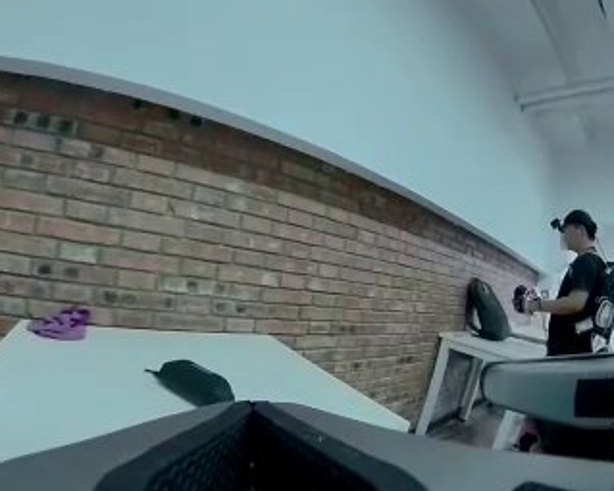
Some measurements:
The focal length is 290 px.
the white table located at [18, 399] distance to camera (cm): 28
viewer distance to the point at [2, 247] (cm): 51
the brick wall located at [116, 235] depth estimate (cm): 71
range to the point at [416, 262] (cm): 157
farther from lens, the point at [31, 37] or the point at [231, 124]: point at [231, 124]
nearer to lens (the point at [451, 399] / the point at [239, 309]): point at [239, 309]
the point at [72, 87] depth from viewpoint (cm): 61
